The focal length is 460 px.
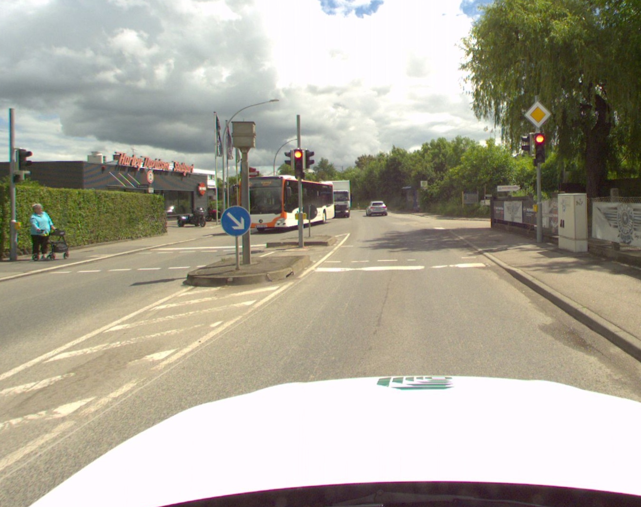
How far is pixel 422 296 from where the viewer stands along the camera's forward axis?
23.5 feet

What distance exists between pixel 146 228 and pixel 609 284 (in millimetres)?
20267

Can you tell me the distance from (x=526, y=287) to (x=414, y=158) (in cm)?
5743

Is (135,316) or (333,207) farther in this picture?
(333,207)

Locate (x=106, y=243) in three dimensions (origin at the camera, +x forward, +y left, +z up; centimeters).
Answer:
(1995, 802, 52)

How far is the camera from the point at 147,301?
806 cm

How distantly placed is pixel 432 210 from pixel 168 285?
1600 inches

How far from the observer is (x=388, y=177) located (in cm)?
6568

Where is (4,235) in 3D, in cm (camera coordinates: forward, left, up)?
(1493, 861, 60)

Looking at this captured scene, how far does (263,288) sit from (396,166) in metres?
58.1

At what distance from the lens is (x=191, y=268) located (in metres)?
12.2

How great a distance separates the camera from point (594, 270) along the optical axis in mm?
7631

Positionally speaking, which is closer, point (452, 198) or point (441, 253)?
point (441, 253)

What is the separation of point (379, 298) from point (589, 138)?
17.7m

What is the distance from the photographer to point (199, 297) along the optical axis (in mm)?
8167

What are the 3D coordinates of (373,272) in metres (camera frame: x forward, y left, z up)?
(9.75, -1.18, -0.39)

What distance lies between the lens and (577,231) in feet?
32.3

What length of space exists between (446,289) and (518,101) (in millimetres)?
14936

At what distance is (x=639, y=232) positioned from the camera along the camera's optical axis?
298 inches

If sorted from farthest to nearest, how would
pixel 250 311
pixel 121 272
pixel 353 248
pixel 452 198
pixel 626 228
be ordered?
1. pixel 452 198
2. pixel 353 248
3. pixel 121 272
4. pixel 626 228
5. pixel 250 311

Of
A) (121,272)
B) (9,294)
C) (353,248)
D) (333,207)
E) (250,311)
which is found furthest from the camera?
(333,207)

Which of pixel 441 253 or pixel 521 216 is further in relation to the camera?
pixel 521 216

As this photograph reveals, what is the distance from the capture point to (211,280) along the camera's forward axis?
924 centimetres
